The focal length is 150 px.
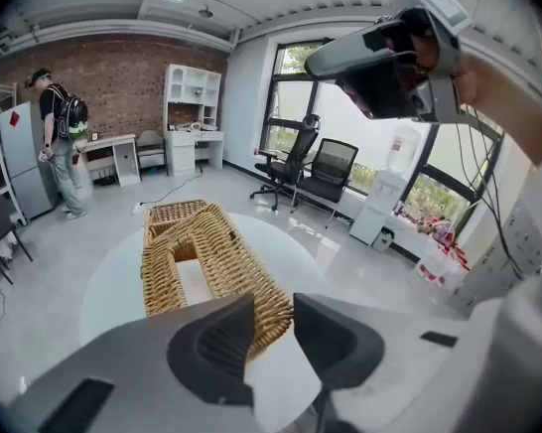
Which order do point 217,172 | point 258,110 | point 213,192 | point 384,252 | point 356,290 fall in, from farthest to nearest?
point 217,172 > point 258,110 > point 213,192 > point 384,252 > point 356,290

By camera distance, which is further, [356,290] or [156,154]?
[156,154]

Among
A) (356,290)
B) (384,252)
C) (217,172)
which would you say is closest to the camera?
(356,290)

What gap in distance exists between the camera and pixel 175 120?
2.324 m

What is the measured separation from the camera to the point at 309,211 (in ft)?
7.005

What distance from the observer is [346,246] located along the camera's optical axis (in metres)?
1.566

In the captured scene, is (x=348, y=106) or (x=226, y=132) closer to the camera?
(x=348, y=106)

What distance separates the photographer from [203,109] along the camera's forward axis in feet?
7.959

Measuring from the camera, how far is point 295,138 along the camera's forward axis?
251.1 cm

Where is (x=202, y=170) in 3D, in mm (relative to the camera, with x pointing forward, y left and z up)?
(2708, 1340, 901)

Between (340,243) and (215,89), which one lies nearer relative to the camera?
(340,243)

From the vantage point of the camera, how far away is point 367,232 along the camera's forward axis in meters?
1.573

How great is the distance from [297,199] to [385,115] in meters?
2.212

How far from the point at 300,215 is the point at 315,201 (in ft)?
1.499

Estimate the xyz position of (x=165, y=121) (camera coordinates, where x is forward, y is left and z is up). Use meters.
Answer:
(2.094, 1.877, 1.693)

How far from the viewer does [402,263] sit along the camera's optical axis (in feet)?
4.759

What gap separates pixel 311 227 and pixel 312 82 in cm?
231.2

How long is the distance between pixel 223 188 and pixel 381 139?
240.8 cm

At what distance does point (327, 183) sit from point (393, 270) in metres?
1.317

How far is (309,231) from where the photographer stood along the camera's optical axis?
169.6 centimetres

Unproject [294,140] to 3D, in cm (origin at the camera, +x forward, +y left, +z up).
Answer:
(254.0, -42.0, 138.3)

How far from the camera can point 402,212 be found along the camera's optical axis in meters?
1.555

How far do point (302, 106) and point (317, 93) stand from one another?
0.341 meters
